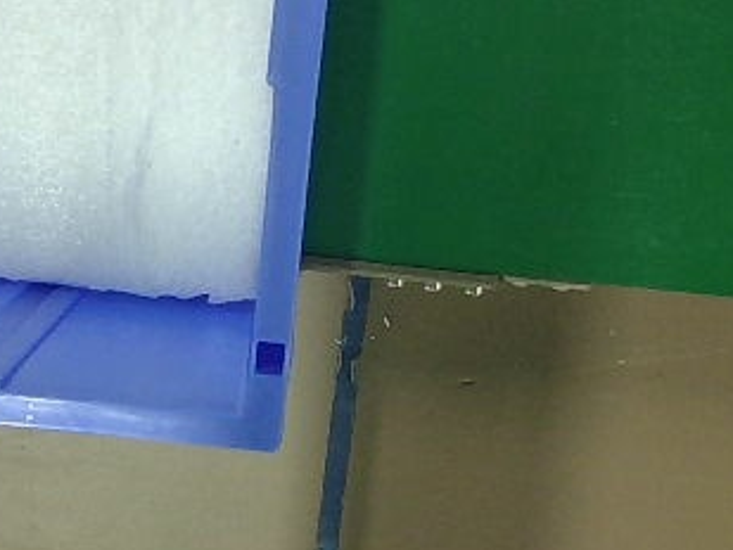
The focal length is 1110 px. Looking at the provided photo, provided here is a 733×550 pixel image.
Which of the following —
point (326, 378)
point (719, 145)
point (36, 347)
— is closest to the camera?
point (36, 347)

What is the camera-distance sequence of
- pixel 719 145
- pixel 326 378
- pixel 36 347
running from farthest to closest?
1. pixel 326 378
2. pixel 719 145
3. pixel 36 347

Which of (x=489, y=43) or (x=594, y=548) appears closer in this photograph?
(x=489, y=43)

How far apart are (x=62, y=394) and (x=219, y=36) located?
154mm

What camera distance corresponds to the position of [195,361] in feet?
1.25

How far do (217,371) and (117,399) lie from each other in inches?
1.77

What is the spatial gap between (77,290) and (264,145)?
0.10 meters

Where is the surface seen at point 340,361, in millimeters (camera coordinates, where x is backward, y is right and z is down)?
(-473, -11, 37)

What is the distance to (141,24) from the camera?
41.3 cm

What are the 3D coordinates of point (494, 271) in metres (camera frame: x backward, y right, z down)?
(-0.405, 0.046, -0.001)

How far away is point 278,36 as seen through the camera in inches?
12.60

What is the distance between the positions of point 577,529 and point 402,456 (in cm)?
8.6

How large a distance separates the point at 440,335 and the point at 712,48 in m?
0.16

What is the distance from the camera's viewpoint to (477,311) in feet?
1.54

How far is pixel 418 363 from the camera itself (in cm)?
47.5

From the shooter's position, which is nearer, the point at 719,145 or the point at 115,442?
the point at 719,145

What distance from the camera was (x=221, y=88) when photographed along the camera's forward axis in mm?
419

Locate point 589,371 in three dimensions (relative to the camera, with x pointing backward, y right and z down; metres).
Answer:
(-0.480, 0.094, 0.041)

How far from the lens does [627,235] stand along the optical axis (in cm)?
40.6

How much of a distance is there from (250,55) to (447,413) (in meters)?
0.17

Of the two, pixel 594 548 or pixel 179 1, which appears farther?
pixel 594 548

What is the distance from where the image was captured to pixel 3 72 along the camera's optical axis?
16.29 inches

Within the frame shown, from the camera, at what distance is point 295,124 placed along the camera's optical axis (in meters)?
0.32
